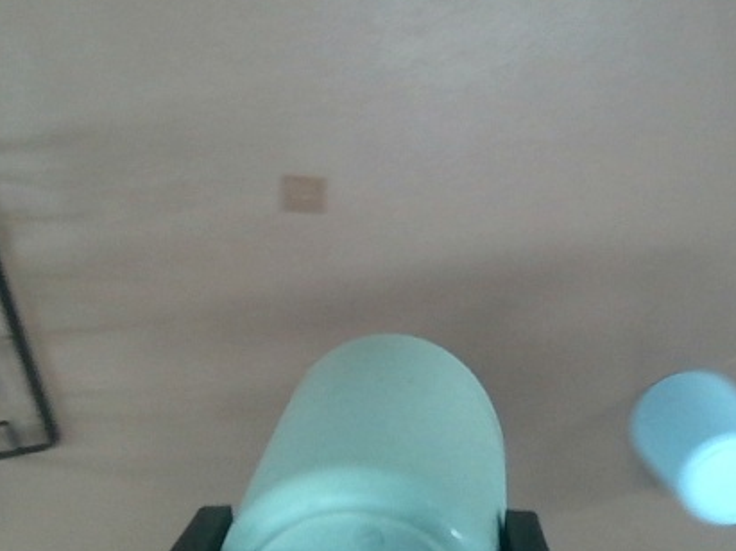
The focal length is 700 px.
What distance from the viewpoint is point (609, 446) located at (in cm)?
46.2

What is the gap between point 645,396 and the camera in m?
0.45

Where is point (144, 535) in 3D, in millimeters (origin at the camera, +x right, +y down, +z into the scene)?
(-165, 193, 520)

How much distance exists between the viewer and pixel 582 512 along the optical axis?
1.555ft

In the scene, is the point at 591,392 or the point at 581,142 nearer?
the point at 581,142

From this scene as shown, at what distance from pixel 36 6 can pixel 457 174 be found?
0.938 ft

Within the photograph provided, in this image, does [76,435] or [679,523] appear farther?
[76,435]

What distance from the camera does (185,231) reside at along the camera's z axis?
470mm

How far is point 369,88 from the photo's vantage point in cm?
43.7

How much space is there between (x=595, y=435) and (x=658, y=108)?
0.719 ft

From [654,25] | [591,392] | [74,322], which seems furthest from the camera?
[74,322]

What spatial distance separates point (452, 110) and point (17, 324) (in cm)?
33.3

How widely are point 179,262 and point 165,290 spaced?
0.075 feet

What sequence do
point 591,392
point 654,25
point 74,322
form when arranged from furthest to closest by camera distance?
point 74,322 → point 591,392 → point 654,25

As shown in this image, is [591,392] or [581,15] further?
[591,392]

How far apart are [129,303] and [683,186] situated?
373 millimetres

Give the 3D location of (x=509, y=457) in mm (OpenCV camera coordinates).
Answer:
(98, 126, 473)

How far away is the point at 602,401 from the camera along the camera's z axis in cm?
45.7

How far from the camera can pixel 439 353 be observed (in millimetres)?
211

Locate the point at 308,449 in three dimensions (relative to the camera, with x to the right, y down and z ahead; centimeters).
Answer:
(-1.2, 3.6, 14.1)

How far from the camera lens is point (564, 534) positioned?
479 mm

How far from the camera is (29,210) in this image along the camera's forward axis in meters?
0.48

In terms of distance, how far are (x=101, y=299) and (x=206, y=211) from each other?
0.10m
